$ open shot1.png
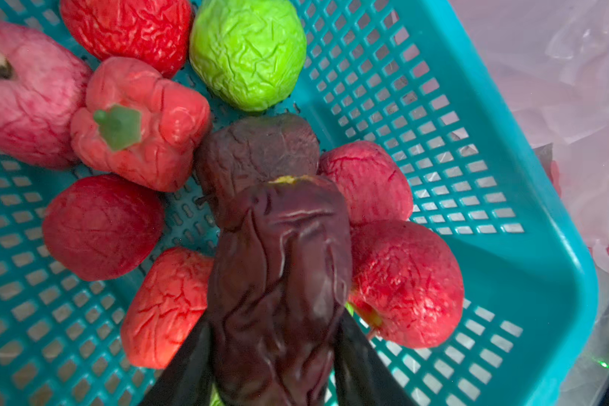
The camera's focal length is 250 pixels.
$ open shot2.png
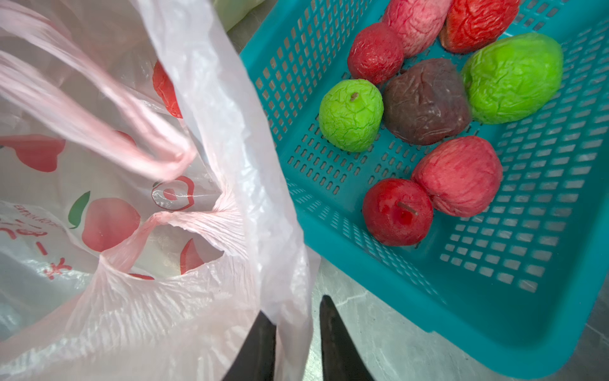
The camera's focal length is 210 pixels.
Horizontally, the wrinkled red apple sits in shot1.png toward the left.
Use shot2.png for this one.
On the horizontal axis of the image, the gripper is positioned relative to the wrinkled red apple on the left.
